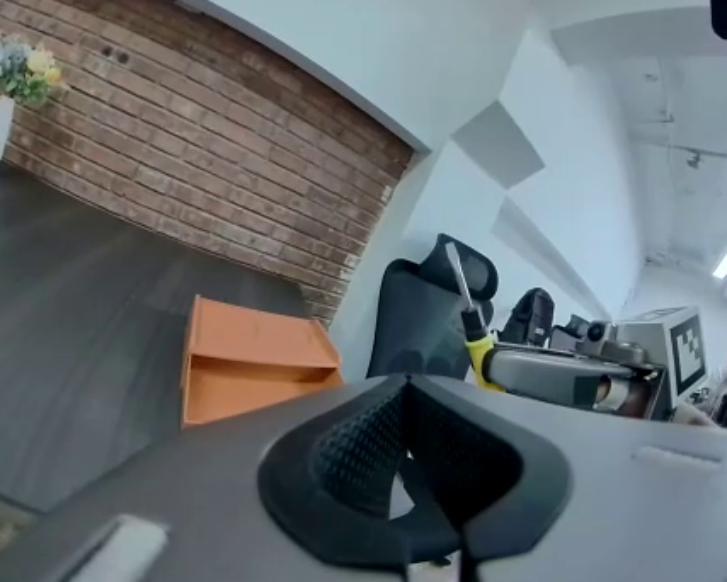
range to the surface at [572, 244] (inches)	58.7
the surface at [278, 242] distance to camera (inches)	35.2
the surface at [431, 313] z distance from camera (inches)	34.6
